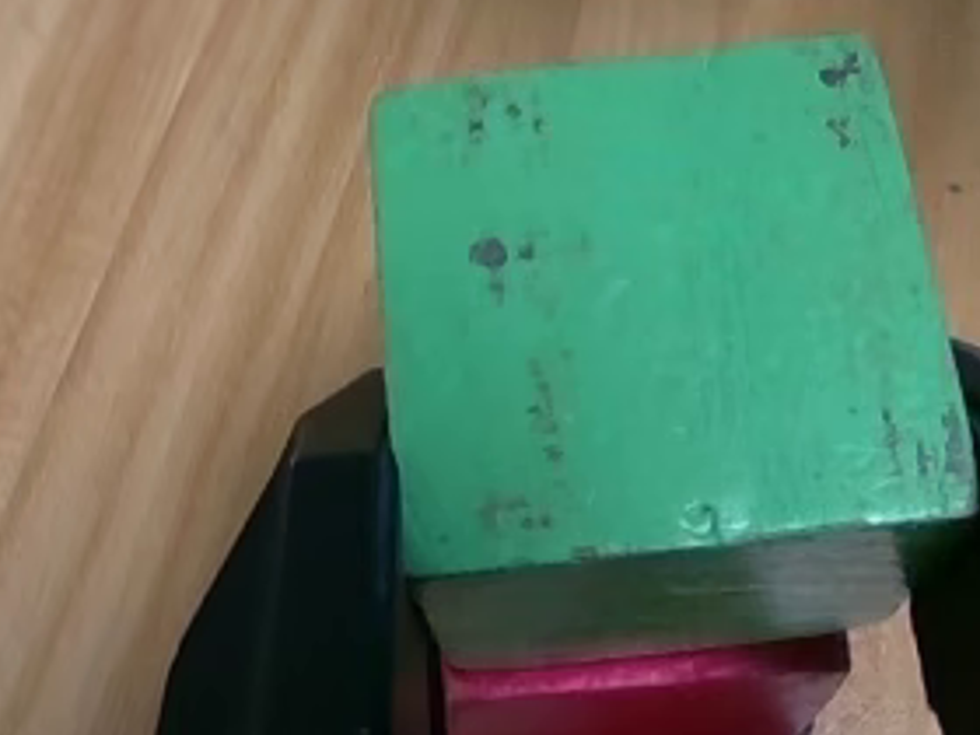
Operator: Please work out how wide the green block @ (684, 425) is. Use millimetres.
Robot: Just about 42 millimetres.
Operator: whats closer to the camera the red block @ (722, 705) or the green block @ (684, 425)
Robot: That would be the green block.
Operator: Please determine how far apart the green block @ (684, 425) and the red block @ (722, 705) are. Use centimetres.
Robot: Around 4.5 centimetres.
